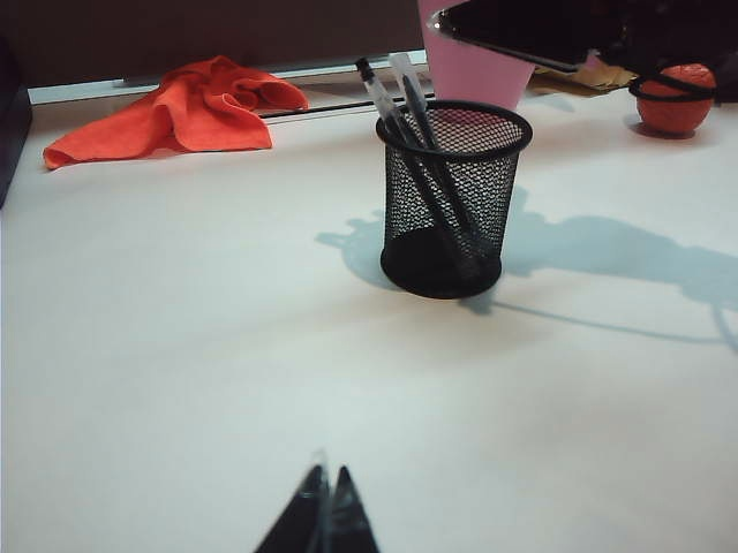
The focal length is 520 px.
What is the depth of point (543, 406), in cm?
26.1
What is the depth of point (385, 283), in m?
0.341
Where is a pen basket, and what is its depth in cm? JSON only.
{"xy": [450, 190], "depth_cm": 28.6}
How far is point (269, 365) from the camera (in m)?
0.282
